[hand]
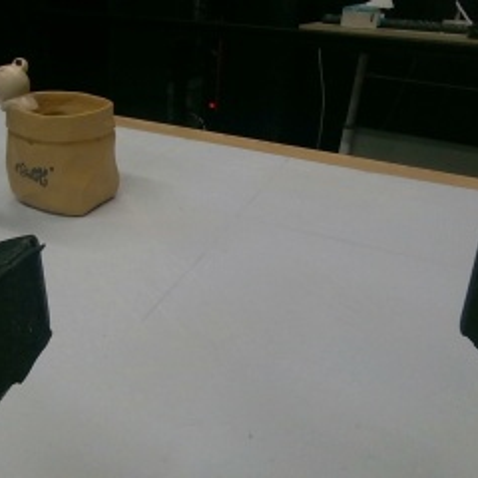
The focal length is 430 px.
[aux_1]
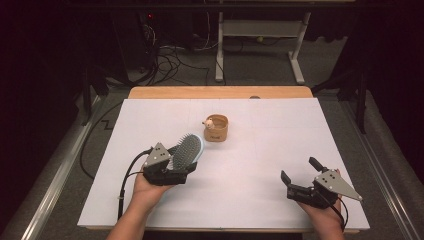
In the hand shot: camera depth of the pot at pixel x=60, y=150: 29.8 cm.
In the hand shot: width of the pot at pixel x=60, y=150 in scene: 7.8 cm.
